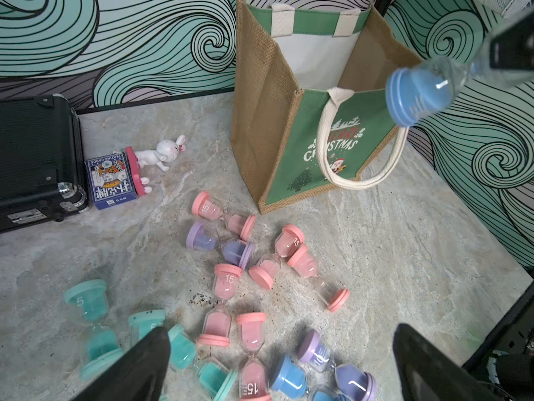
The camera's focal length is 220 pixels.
What is the current distance between the fingertips and the white rabbit figurine at (168, 149)? -> around 40.3 cm
